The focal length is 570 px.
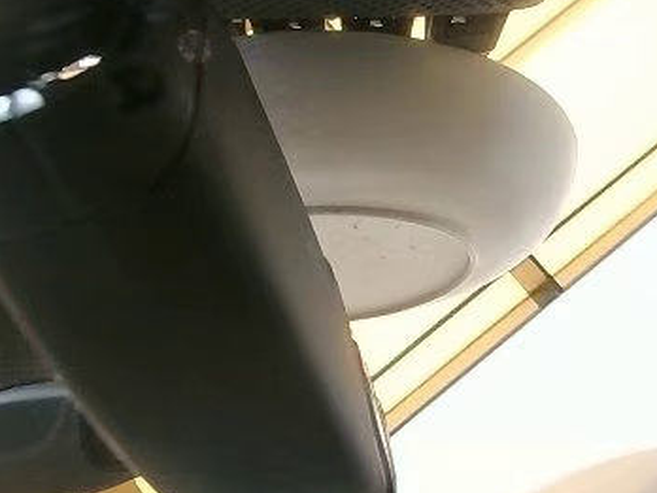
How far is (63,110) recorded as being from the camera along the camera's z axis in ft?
0.142

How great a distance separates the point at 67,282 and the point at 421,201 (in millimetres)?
68

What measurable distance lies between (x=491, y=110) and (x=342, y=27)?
0.098 feet

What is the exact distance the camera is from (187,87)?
0.050 meters

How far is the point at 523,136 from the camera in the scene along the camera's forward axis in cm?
10.3

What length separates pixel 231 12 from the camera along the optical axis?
7.8cm

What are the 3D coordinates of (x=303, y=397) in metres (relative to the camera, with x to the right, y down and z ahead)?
(-0.003, 0.019, 0.071)

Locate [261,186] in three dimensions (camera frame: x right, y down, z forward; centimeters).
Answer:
(-0.7, -0.6, 6.1)

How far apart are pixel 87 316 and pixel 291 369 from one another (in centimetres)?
2.5

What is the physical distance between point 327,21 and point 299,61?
0.016 metres

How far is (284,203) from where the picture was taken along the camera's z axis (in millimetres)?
65

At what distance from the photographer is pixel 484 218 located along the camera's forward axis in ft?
0.356

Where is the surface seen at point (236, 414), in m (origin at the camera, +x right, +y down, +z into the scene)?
(-0.011, 0.021, 0.070)

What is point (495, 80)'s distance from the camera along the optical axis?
0.331 ft

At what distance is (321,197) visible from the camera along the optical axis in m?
0.114

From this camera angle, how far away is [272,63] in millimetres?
108
